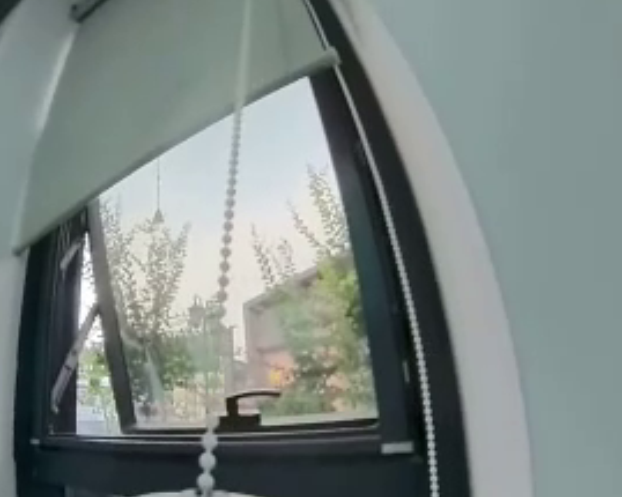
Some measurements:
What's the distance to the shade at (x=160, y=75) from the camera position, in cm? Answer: 66.4 centimetres
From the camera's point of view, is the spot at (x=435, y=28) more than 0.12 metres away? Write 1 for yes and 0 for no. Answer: 1
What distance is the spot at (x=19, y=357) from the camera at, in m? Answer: 0.536 metres
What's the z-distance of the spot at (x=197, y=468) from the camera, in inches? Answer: 15.1 inches
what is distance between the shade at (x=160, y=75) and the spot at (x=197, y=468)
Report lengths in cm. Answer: 73.7 centimetres
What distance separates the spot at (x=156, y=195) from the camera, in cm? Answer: 78.5 centimetres
